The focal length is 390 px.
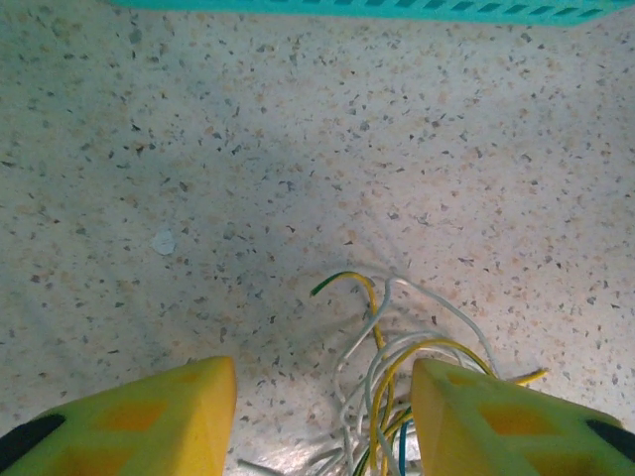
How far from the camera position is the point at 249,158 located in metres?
0.136

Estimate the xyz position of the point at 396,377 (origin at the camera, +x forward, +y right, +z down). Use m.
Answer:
(0.141, 0.029, 0.051)

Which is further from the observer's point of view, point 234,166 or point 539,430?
point 234,166

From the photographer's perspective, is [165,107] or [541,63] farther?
[541,63]

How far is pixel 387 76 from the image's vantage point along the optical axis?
0.148 m

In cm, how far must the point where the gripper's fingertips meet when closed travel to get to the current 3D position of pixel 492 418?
3.9

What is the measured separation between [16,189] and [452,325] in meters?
0.157

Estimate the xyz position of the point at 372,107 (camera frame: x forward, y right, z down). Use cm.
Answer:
(14.6, 2.1, -4.9)

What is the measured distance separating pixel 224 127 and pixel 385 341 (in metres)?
0.096

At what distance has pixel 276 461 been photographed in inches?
5.17

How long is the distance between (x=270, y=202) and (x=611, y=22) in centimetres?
17.2

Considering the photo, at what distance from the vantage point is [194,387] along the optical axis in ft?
0.244

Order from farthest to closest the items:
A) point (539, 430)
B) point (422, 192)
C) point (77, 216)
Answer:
1. point (422, 192)
2. point (77, 216)
3. point (539, 430)

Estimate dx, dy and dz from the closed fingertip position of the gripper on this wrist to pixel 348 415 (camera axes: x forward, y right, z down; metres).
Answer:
(0.044, 0.010, 0.029)

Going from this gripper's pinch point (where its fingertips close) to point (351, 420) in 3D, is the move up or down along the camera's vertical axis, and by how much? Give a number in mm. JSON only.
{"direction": "down", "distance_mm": 31}

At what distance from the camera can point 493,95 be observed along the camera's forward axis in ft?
0.513

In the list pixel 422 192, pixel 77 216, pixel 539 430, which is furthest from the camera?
pixel 422 192

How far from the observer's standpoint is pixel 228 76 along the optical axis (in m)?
0.136

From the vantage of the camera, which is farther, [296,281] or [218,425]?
[296,281]

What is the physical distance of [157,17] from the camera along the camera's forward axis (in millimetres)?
133

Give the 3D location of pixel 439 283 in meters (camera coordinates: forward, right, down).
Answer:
(0.147, 0.046, 0.017)

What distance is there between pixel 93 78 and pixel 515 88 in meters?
0.160

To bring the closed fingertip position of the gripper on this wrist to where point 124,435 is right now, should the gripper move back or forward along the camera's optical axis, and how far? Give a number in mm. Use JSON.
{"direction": "back", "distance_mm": 34}

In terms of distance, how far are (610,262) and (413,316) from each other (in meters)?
0.093

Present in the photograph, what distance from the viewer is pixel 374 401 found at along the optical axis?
0.128 m

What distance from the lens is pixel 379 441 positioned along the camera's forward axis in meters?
0.128

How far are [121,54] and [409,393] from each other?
157 mm
